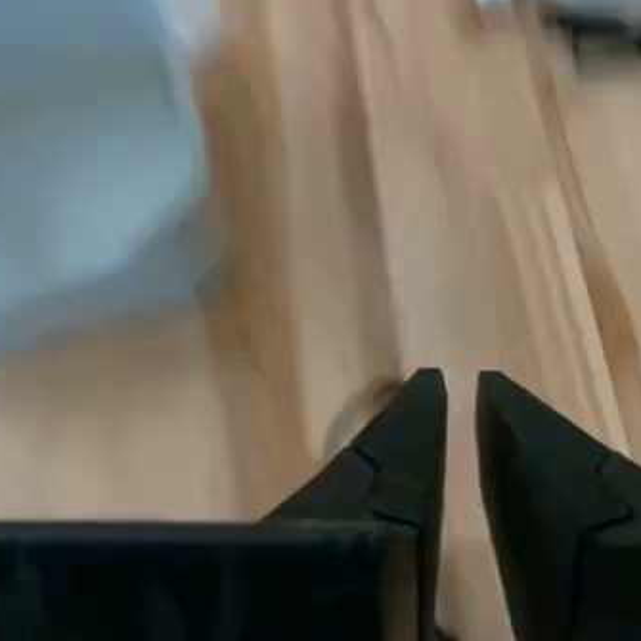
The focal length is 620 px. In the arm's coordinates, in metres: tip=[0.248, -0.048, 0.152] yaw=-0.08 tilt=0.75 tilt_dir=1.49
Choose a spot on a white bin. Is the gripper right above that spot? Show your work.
White bin: pixel (2, 184)
Spot straight below the gripper: (434, 497)
Offset right in the image ≈ -0.205 m
Offset up in the image ≈ 0.141 m
Image right, in the arm's axes = (cos(yaw), sin(yaw)) = (cos(-0.08), sin(-0.08)) = (0.997, -0.080)
Image up, in the arm's axes = (-sin(yaw), cos(yaw)) = (0.080, 0.997)
Move = offset right · image right + offset up · image up = -0.205 · (0.997, -0.080) + 0.141 · (0.080, 0.997) = (-0.193, 0.157) m
New position = tip + move = (0.248, -0.048) + (-0.193, 0.157) = (0.055, 0.109) m
Distance to move = √((-0.193)² + 0.157²) = 0.249 m
Lined up (within 0.02 m)? 0.249 ≥ 0.02, so no
